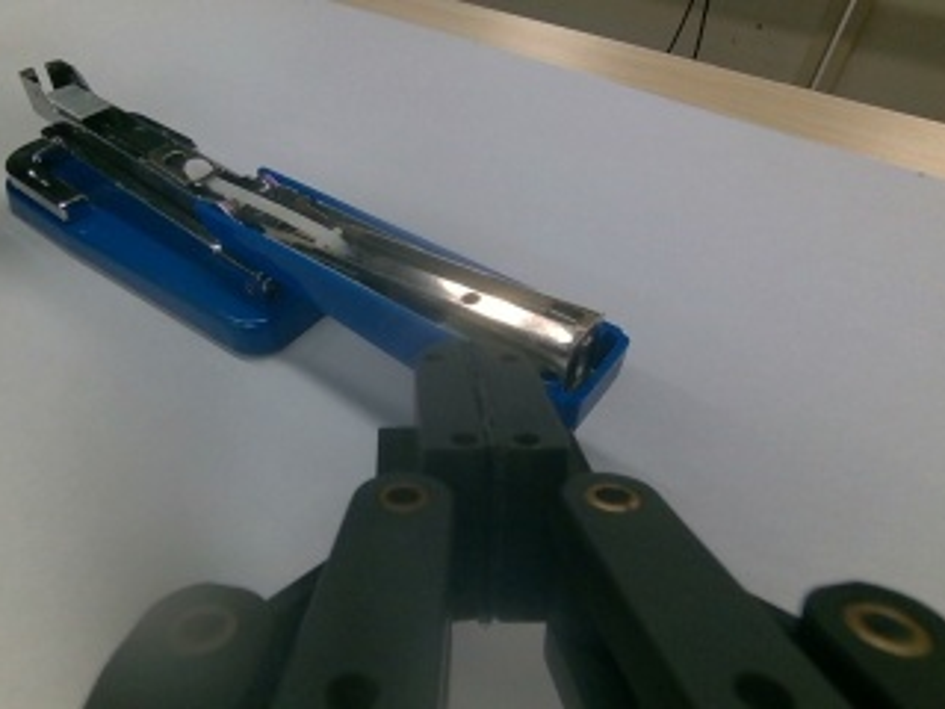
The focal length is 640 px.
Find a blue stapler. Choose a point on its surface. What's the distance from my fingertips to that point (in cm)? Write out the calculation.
Where the fingertips would meet: at (460, 390), depth ≈ 11.2 cm
Blue stapler: at (255, 258), depth ≈ 16.7 cm
Ahead = object depth - fingertip depth = 16.7 - 11.2 = 5.5 cm
Right of the fingertips ≈ -4.9 cm
Down from the fingertips ≈ -3.1 cm
Total distance = sqrt(ahead^2 + right^2 + down^2) = sqrt(5.5^2 + (-4.9)^2 + (-3.1)^2) = 8.0 cm
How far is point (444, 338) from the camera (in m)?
0.13
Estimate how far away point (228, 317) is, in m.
0.17
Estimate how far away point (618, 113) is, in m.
0.27
